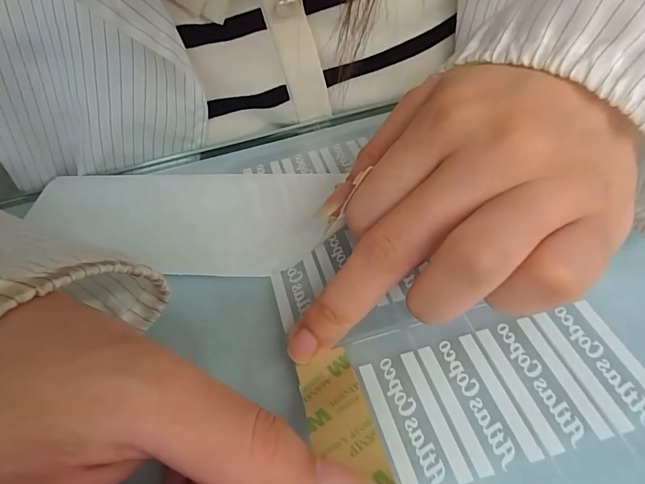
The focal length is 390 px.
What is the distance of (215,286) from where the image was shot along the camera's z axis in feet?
0.549

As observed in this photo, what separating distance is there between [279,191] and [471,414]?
13.0 centimetres

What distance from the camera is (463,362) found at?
0.445 ft

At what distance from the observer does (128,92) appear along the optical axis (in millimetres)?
202

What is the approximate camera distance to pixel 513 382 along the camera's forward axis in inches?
5.15

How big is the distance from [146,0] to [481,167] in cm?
15.0

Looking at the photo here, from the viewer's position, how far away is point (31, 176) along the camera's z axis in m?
0.213

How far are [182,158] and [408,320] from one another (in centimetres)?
16.7

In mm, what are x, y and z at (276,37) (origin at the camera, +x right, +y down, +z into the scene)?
(-26, -108, 207)

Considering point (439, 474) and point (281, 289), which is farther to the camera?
point (281, 289)

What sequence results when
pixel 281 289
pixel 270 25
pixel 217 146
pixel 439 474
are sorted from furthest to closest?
pixel 217 146 > pixel 270 25 > pixel 281 289 > pixel 439 474

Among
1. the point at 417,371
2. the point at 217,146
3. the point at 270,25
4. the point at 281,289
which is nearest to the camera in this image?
the point at 417,371

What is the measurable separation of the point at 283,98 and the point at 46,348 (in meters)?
0.182

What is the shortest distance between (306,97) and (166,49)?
0.080 metres

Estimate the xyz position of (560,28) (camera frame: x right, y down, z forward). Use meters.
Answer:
(0.078, -0.070, 0.136)

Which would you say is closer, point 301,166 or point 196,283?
point 196,283

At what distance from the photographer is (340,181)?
0.200m

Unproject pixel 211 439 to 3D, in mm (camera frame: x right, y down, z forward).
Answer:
(-24, 42, 79)

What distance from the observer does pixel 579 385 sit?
5.08 inches

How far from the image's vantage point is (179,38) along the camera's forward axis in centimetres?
17.8

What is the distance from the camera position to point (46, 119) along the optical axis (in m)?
0.199

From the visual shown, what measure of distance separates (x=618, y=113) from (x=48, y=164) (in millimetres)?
268
